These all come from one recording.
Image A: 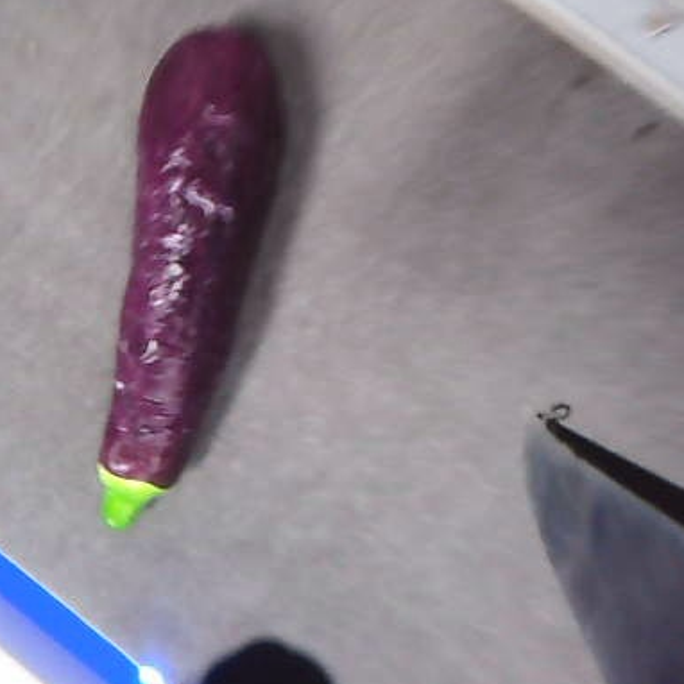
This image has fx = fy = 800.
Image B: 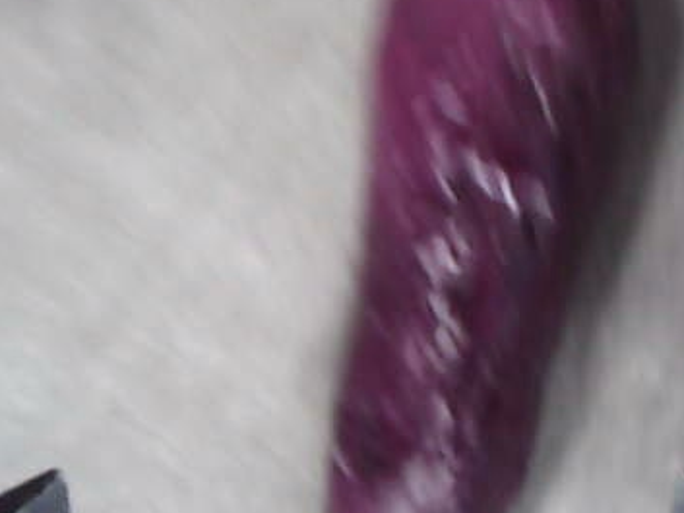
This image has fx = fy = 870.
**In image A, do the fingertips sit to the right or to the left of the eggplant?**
right

